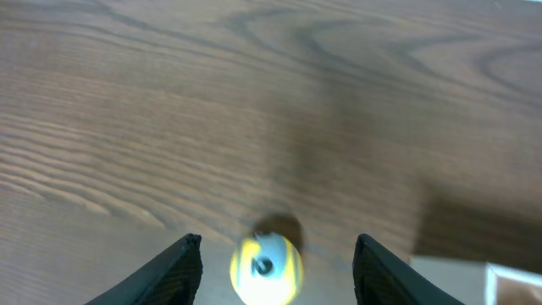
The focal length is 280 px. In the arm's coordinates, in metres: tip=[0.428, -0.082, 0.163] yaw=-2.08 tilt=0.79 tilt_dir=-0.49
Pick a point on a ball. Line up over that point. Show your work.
Ball: pixel (266, 267)
Where the gripper would land: (274, 248)
Offset right in the picture ≈ -0.006 m
Offset up in the picture ≈ -0.012 m
Picture right, in the arm's axes = (cos(yaw), sin(yaw)) = (cos(-2.08), sin(-2.08)) = (-0.487, -0.873)
Picture up, in the arm's axes = (-sin(yaw), cos(yaw)) = (0.873, -0.487)
Move = offset right · picture right + offset up · picture up = -0.006 · (-0.487, -0.873) + (-0.012) · (0.873, -0.487) = (-0.008, 0.011) m
Target = tip + move = (0.428, -0.082) + (-0.008, 0.011) = (0.420, -0.071) m
Distance to move = √((-0.008)² + 0.011²) = 0.014 m
Lined up before moving (within 0.02 m)? 0.014 < 0.02, so yes
